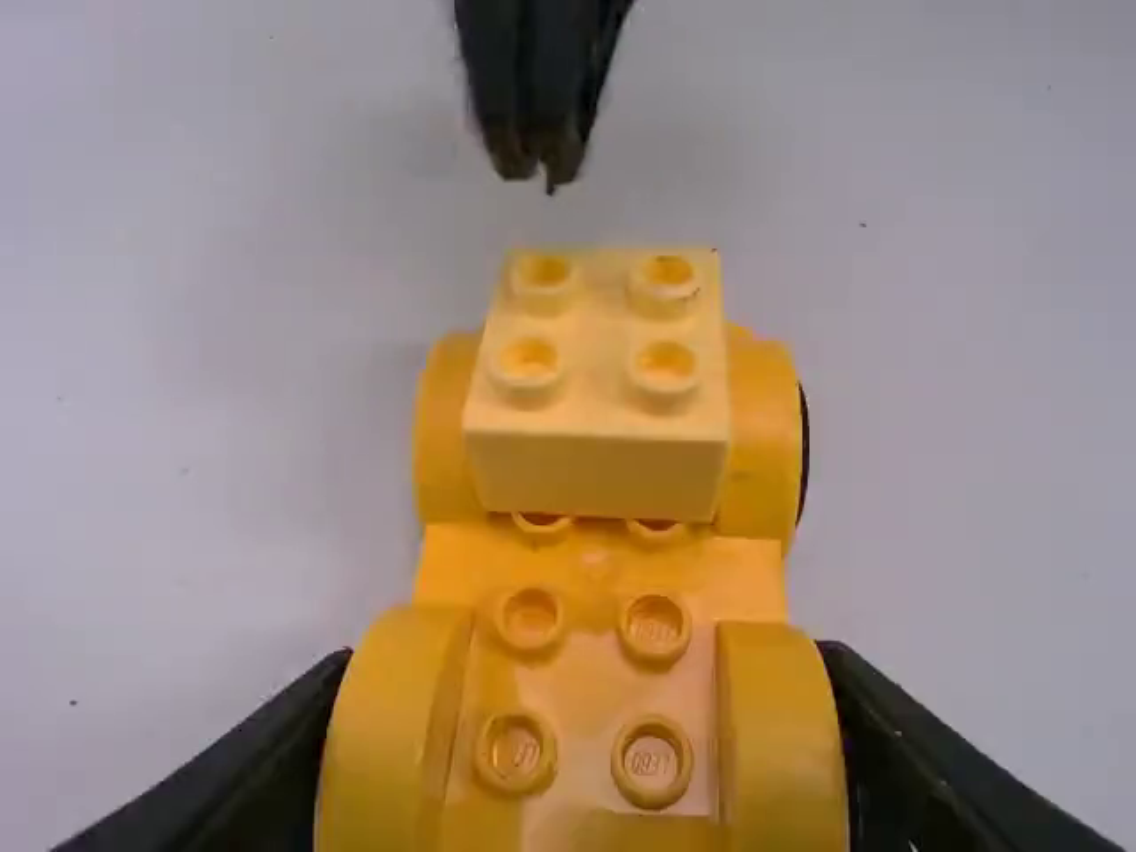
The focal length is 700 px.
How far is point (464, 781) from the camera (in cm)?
8.1
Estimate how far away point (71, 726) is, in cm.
10.5
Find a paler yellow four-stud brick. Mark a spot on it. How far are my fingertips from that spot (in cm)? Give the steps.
Where the fingertips would meet: pixel (586, 684), depth ~ 9.5 cm
Paler yellow four-stud brick: pixel (599, 418), depth ~ 8.5 cm
Forward = object depth - fingertip depth = 8.5 - 9.5 = -1.0 cm
Right of the fingertips ~ 0.1 cm
Down from the fingertips ~ -3.6 cm
Total distance = sqrt(forward**2 + right**2 + down**2) = sqrt((-1.0)**2 + 0.1**2 + (-3.6)**2) = 3.7 cm
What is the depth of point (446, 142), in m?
0.187
